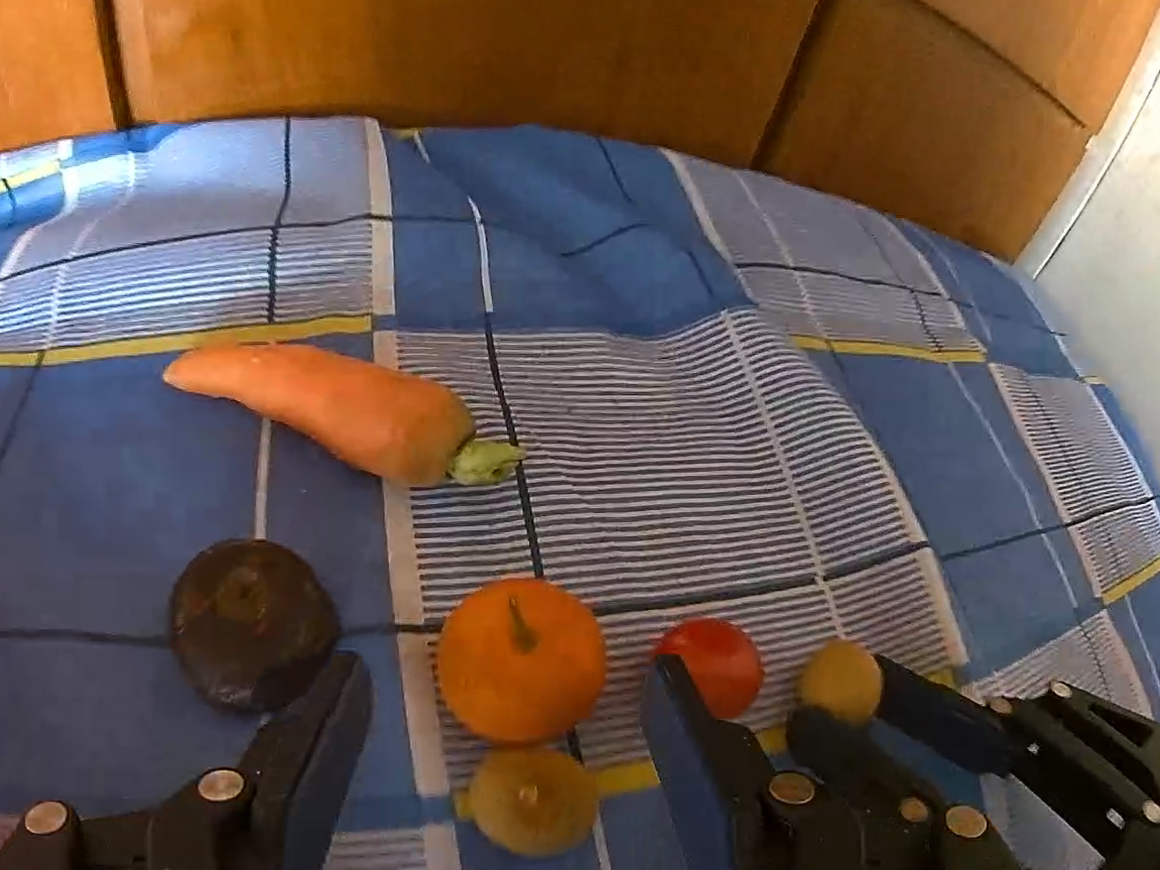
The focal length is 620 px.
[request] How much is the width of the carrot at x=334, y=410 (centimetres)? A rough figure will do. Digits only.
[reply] 3
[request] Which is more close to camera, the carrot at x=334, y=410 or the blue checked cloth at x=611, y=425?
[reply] carrot
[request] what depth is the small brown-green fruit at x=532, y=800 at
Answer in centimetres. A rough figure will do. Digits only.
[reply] 12
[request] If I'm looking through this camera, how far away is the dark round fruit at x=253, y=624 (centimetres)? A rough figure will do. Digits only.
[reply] 13
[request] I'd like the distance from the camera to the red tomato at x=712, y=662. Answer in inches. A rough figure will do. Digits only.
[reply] 6
